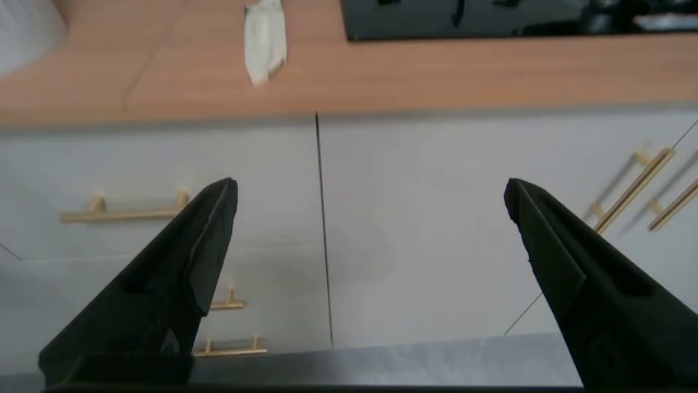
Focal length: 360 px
Q: Depth to the hob at <492, 16>, please. Give it in cm.
A: Approx. 40.5 centimeters
Q: Estimate how far from the lens the spot at <661, 130> is. Give it in cm.
A: Approx. 38.6 centimeters
Q: Nearer to camera: the spot at <664, 16>, or the spot at <60, 106>?
A: The spot at <60, 106>
Q: Give the depth of the spot at <670, 112> relative to the camera. Give it in cm.
A: Approx. 36.8 centimeters
Q: How much distance separates the camera from the spot at <509, 22> (cm)?
A: Approx. 39.9 centimeters
